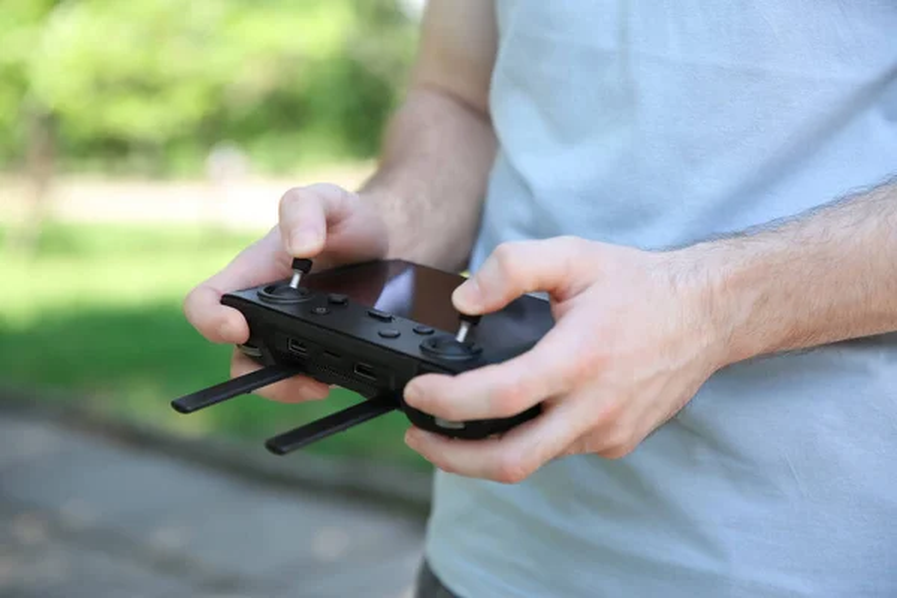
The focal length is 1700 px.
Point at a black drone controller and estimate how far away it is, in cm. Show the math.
Location: (373, 343)
Opposite edges: (172, 402), (552, 325)
Apparent span = √((552 - 172)² + (402 - 325)²) = 388 px
Real span ≈ 18.0 cm
Distance = focal length · real span / apparent span = 1700 · 18.0 / 388 = 78.9 cm
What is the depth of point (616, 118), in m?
0.887
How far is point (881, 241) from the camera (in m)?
0.773
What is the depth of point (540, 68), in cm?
92.6
